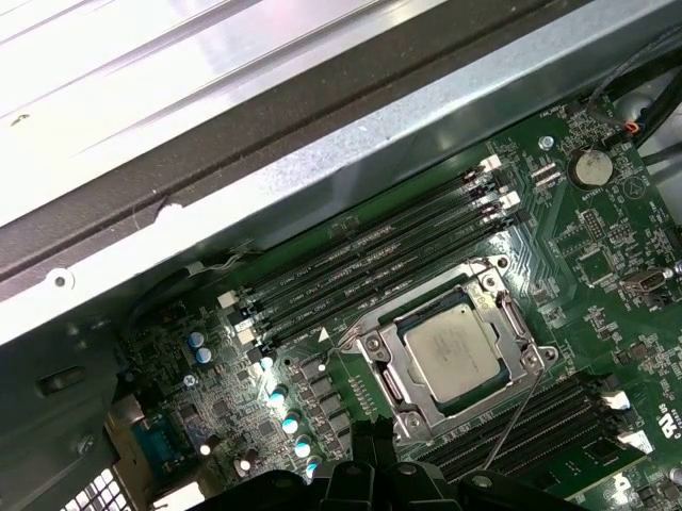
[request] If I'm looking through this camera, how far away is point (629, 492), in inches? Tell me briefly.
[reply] The depth of point (629, 492) is 8.9 inches.
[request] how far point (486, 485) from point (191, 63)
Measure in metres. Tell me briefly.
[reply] distance from point (486, 485) to point (191, 63) is roughly 0.257 metres
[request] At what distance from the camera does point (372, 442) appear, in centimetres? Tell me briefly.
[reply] The depth of point (372, 442) is 12.9 centimetres.
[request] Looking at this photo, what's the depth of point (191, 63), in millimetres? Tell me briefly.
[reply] The distance between the lens and point (191, 63) is 248 millimetres.
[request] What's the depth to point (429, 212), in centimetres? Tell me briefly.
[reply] From the lens, point (429, 212) is about 22.4 centimetres away.
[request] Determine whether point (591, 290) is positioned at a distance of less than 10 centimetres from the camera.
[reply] no
